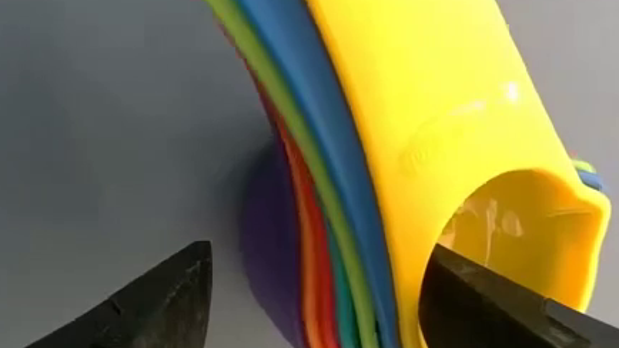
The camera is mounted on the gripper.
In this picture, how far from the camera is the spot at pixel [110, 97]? 12.6 centimeters
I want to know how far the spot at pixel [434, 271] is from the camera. 9.1 centimeters
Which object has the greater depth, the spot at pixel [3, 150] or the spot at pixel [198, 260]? the spot at pixel [3, 150]
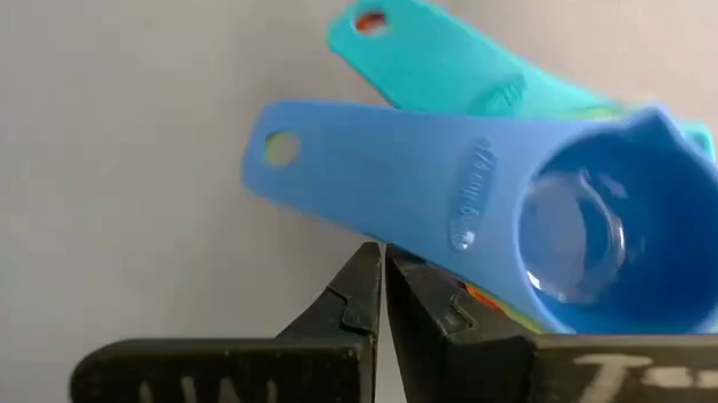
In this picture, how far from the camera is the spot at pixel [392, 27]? 11.3 centimeters
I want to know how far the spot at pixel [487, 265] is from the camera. 9.4 centimeters
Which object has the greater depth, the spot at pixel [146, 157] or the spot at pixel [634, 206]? the spot at pixel [146, 157]
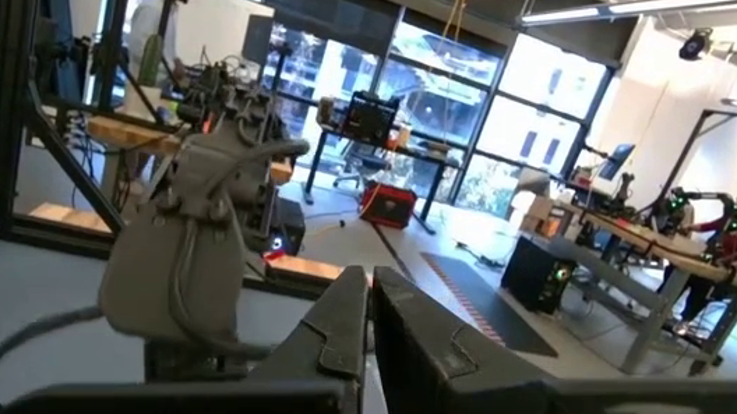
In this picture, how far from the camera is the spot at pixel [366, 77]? 485.9 centimeters
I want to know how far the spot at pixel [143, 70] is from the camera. 187.1 centimeters
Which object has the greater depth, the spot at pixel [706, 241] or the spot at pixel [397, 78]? the spot at pixel [397, 78]
